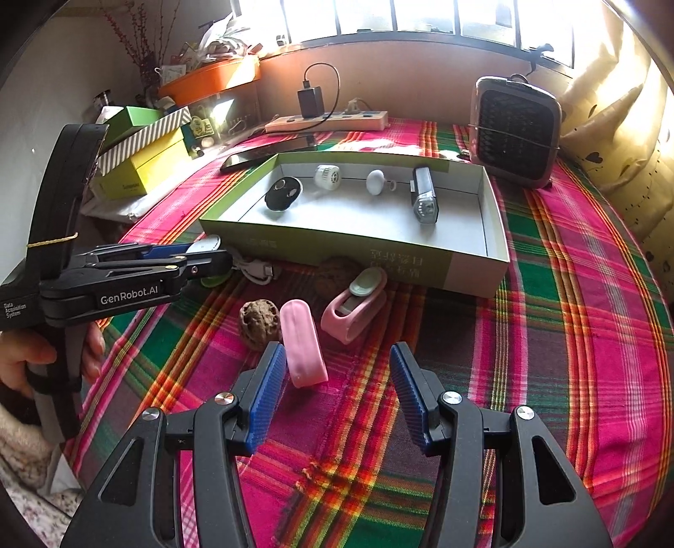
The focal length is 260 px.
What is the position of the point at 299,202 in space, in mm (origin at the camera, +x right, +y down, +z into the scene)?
(-37, -84, 262)

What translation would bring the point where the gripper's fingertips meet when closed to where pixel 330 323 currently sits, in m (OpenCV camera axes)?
(-0.004, -0.013, 0.016)

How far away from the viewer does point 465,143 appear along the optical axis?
359 millimetres

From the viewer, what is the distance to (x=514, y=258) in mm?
179

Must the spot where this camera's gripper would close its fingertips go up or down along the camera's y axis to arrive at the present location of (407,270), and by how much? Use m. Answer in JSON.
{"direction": "up", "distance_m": 0.044}

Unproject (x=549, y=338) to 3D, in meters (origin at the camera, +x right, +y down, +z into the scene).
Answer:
(0.146, 0.038, 0.129)

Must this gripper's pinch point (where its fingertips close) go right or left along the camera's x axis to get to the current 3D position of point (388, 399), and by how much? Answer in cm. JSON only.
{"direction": "right", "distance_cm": 2.7}

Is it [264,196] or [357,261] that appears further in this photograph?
[264,196]

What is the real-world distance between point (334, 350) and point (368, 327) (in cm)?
2.5

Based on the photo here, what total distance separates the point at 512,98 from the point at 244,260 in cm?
33.7

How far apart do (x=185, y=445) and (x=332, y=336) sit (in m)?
0.110

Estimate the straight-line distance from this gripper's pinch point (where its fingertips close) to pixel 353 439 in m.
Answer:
0.046

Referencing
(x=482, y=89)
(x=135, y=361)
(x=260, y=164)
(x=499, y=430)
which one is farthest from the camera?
(x=260, y=164)

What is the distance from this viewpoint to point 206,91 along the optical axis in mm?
426

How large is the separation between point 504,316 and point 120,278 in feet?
0.740

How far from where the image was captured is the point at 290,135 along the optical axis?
1.540 feet

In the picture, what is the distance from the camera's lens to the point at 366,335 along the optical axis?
155 mm

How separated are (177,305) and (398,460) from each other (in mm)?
202

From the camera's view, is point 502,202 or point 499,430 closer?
point 499,430

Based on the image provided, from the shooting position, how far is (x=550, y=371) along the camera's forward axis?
11.5 cm

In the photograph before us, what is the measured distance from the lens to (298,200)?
26.6 cm

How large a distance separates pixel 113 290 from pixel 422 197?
21.9cm

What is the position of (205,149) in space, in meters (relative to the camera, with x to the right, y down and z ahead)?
(-0.328, -0.337, 0.533)

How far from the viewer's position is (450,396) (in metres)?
0.075

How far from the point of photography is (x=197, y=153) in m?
0.497

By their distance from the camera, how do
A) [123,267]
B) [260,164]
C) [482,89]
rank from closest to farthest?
[123,267] < [482,89] < [260,164]
